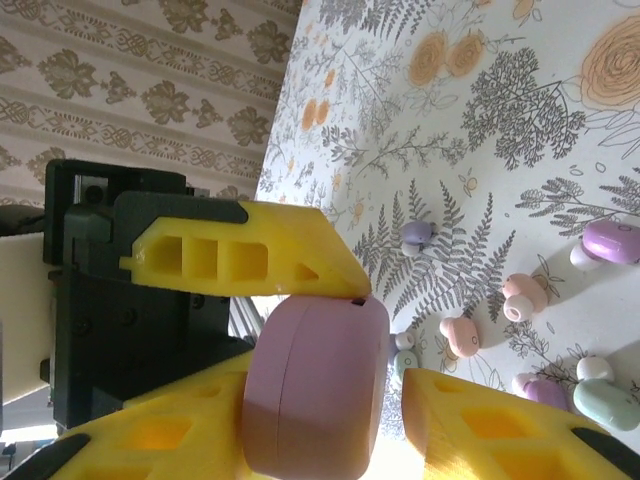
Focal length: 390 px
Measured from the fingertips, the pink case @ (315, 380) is 0.017 meters away.
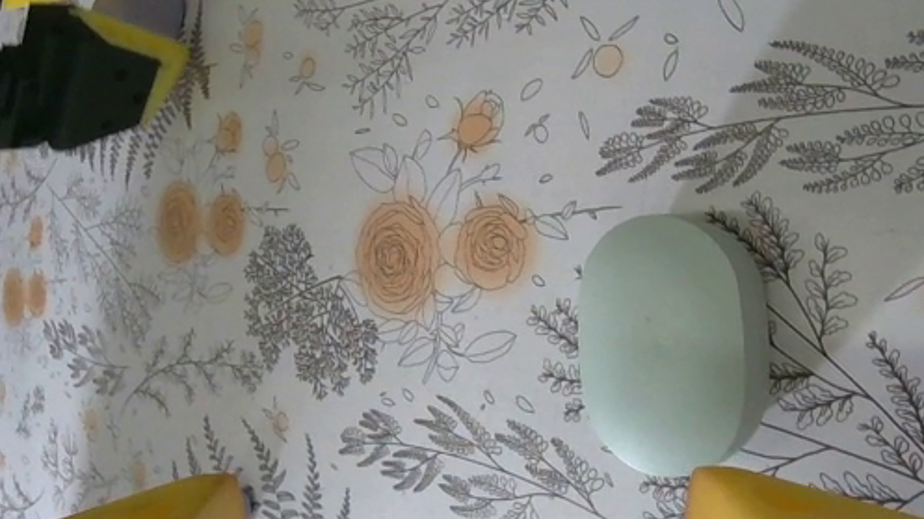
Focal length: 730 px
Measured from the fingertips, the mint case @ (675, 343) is 0.082 meters away.
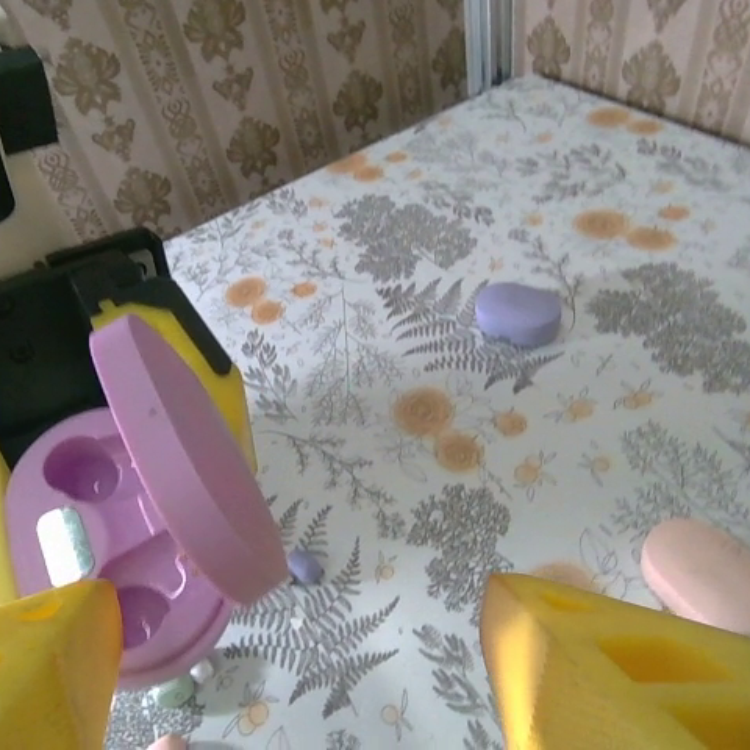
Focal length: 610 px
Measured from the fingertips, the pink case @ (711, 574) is 0.272 meters away.
